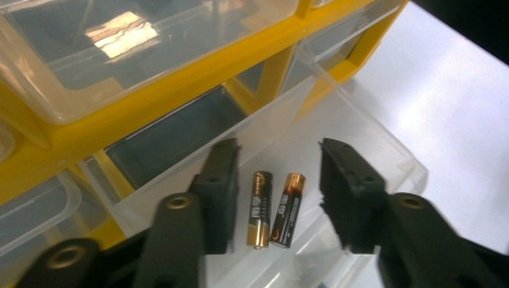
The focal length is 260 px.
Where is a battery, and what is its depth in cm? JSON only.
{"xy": [281, 235], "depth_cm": 16.3}
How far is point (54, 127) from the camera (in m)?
0.082
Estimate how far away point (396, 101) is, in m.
0.284
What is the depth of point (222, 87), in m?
0.227
